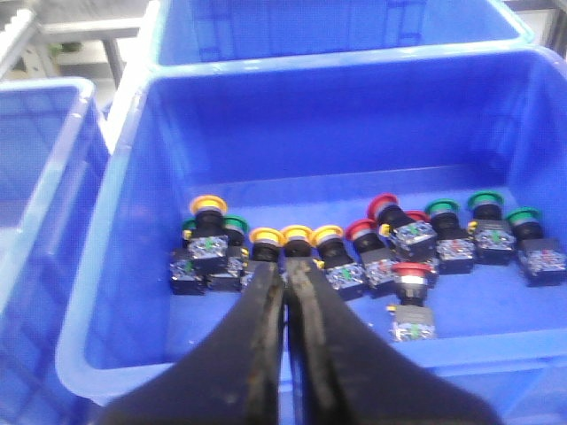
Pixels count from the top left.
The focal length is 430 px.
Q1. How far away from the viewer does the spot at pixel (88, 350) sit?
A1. 25.5 cm or so.

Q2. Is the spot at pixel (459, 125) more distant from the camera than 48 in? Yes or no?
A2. No.

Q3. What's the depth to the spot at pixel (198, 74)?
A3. I'd estimate 45.0 cm.

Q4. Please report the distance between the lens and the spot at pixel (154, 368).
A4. I'd estimate 23.9 cm.

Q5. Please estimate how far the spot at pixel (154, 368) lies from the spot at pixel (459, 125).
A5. 43.3 cm

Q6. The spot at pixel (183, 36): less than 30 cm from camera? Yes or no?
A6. No.

